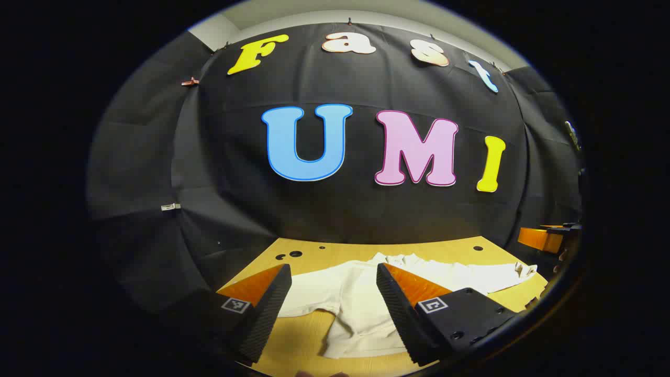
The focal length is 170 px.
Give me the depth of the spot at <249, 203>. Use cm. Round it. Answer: 68 cm
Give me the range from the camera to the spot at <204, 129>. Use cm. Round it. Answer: 57 cm
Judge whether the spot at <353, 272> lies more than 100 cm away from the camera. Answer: No
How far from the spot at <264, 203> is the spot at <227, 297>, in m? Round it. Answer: 0.65 m
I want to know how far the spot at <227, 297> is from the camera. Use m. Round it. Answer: 0.07 m
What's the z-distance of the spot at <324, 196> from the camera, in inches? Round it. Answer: 25 in
